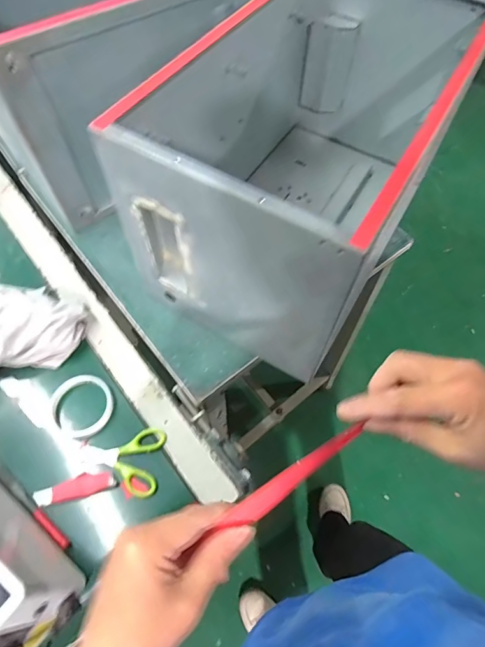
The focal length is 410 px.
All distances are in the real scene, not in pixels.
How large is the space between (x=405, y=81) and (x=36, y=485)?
857mm

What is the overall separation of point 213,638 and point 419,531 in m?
0.667

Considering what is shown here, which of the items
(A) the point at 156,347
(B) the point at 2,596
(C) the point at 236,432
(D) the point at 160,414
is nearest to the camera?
(B) the point at 2,596

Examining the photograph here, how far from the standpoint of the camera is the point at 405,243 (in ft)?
2.468

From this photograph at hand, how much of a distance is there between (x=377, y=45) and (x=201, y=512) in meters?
0.769

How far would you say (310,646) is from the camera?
345mm

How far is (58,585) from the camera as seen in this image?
0.434 meters

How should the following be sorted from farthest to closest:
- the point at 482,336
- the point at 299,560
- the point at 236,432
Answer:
the point at 482,336 → the point at 236,432 → the point at 299,560

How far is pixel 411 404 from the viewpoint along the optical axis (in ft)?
0.804

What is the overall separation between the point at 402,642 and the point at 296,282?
308 mm

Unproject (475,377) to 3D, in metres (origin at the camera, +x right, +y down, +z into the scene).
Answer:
(0.138, 0.032, 0.238)

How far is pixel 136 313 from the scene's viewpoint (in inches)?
26.27

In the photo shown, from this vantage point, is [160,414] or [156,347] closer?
[160,414]

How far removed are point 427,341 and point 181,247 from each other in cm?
126.1

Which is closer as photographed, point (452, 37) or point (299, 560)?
point (452, 37)

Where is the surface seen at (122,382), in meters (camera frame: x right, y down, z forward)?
(-0.174, 0.086, 0.607)

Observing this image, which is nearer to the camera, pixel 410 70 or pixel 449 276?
pixel 410 70

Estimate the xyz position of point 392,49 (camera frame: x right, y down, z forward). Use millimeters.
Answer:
(253, -463, 673)

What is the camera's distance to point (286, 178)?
82.3 cm

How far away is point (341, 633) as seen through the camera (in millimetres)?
336

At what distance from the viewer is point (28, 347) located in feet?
1.957

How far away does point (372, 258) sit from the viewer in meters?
0.714

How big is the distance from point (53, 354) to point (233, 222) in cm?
35.9
